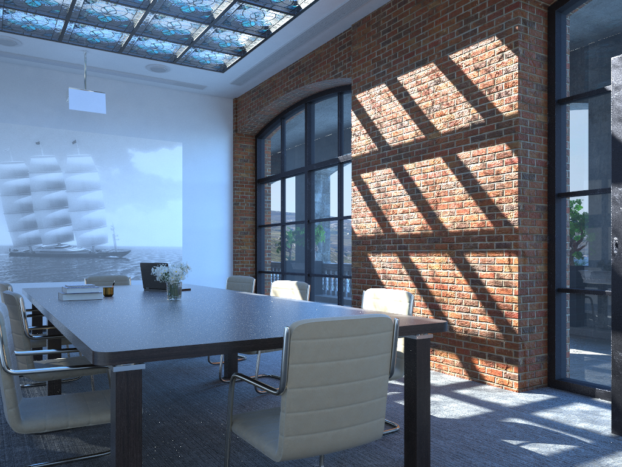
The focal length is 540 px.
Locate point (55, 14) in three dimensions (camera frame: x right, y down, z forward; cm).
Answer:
(-303, -285, 639)

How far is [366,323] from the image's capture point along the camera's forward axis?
2.18 m

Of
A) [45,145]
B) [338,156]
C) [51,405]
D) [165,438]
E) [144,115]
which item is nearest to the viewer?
[51,405]

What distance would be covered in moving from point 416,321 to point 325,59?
5.23 meters

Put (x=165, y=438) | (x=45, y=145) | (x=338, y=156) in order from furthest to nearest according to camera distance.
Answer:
1. (x=45, y=145)
2. (x=338, y=156)
3. (x=165, y=438)

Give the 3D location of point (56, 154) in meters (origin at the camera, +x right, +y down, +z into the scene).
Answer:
(-3.92, -1.55, 8.29)

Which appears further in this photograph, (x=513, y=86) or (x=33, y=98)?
(x=33, y=98)

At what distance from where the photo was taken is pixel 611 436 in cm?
347

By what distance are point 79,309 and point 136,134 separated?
605 centimetres

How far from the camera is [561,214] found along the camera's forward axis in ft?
15.6

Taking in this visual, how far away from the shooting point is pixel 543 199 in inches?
187

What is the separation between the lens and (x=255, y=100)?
9063mm

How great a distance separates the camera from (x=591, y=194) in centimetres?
451

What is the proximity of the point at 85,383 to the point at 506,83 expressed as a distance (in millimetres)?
4602

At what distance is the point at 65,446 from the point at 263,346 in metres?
1.80

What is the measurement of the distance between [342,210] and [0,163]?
5.06 meters

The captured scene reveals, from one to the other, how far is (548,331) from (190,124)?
6912mm

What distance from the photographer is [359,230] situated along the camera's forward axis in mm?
6498

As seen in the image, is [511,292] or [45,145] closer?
[511,292]

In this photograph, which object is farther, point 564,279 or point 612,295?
point 564,279

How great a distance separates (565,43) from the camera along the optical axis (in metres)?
4.71

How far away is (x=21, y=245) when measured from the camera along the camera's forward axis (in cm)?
804

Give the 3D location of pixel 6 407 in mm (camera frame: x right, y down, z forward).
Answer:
(-1379, 689, 2441)
